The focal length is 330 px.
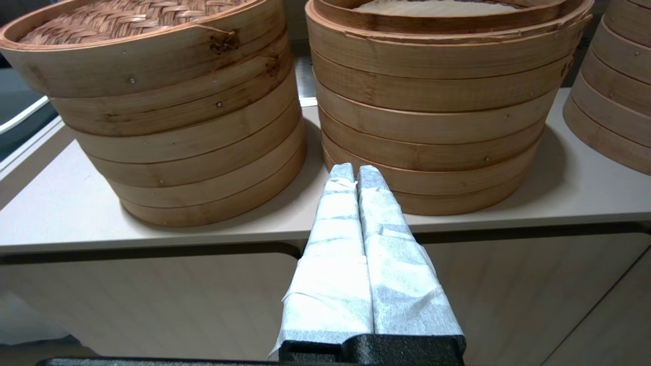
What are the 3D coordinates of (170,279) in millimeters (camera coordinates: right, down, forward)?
(-189, 113, 400)

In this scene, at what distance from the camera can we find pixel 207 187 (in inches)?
13.12

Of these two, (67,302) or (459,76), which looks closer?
(459,76)

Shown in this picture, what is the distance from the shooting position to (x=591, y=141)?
40.7 cm

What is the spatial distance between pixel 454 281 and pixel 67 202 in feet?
1.616

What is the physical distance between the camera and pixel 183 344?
0.519 m

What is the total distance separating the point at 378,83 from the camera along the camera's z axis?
10.97 inches

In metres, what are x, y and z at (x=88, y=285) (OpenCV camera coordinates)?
(-0.298, 0.124, 0.412)

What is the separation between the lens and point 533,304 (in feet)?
1.468

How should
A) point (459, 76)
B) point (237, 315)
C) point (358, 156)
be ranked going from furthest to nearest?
1. point (237, 315)
2. point (358, 156)
3. point (459, 76)

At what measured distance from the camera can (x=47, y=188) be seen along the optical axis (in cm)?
43.5

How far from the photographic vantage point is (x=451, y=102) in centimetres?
26.9

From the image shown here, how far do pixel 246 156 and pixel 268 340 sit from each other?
0.321 meters

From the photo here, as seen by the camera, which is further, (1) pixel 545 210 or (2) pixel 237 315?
(2) pixel 237 315

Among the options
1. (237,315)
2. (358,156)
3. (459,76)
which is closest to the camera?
(459,76)

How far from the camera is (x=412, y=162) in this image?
12.27 inches

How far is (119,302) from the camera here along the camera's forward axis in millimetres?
437

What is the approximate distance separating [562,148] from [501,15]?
0.828 feet

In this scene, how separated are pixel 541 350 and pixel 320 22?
0.605 metres

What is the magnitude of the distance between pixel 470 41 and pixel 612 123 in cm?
26.9

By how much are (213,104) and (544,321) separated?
1.740ft

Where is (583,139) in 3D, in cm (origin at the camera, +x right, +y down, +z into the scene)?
(32.7, -6.0, 41.7)

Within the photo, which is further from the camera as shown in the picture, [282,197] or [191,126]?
[282,197]
